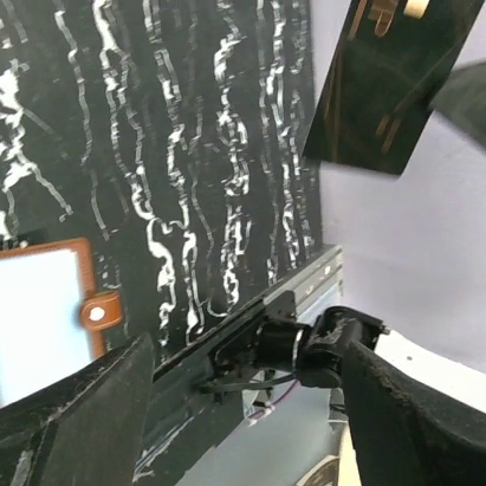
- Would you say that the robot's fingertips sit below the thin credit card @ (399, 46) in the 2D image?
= yes
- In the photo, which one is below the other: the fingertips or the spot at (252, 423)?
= the spot at (252, 423)
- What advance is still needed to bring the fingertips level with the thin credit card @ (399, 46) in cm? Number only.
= 11.1
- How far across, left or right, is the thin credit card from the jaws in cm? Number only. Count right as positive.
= 6.0
